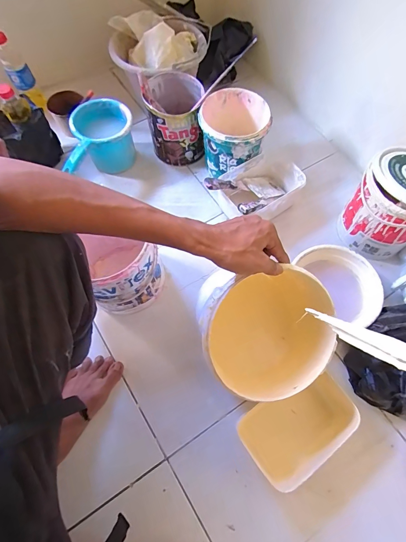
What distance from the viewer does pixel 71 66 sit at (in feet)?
3.247

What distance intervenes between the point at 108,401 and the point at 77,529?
207mm

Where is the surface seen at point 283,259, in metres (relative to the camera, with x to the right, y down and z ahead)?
(0.117, -0.016, 0.425)

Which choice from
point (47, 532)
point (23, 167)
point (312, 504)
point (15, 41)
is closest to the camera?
point (23, 167)

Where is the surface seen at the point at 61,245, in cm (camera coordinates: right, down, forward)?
(-15.3, -2.7, 34.3)

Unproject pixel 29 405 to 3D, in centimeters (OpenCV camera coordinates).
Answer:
(-19.9, 15.7, 35.4)

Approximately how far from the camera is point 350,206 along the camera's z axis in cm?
68.4

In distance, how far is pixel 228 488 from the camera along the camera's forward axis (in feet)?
1.738

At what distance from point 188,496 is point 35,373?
14.95 inches

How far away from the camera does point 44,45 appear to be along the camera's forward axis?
92.0cm

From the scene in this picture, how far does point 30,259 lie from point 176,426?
16.85 inches

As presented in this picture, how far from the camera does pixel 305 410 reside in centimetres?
57.5

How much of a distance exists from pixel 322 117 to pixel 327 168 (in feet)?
0.577

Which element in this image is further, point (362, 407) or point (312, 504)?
point (362, 407)

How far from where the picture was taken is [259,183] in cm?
78.8

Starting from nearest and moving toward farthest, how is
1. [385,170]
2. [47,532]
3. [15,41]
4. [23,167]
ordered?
[23,167]
[47,532]
[385,170]
[15,41]

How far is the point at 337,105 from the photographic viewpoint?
0.878 meters

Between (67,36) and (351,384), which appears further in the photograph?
(67,36)

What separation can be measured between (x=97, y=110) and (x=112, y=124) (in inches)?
1.73

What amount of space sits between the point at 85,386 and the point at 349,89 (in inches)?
39.96

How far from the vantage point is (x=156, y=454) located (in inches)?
22.04

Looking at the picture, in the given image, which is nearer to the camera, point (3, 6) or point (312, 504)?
point (312, 504)

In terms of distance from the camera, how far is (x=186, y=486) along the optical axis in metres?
0.534
